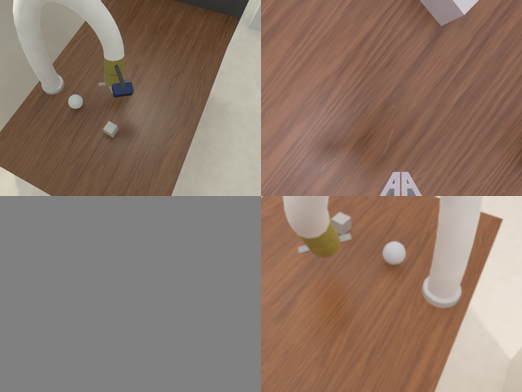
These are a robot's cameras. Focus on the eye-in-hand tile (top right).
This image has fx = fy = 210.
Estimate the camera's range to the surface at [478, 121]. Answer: 18.8 centimetres.
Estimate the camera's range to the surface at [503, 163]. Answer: 19.9 centimetres.
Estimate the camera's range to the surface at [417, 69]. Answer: 17.2 centimetres.
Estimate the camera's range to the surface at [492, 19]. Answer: 17.7 centimetres.
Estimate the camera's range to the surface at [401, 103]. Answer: 17.4 centimetres.
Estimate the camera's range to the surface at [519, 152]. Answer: 20.0 centimetres.
